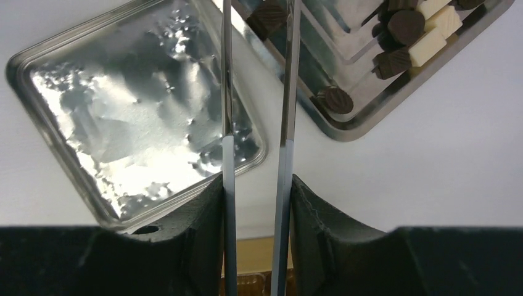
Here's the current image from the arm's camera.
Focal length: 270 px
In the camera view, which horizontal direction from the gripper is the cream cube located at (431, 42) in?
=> right
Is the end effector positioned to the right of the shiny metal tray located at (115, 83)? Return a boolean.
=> true
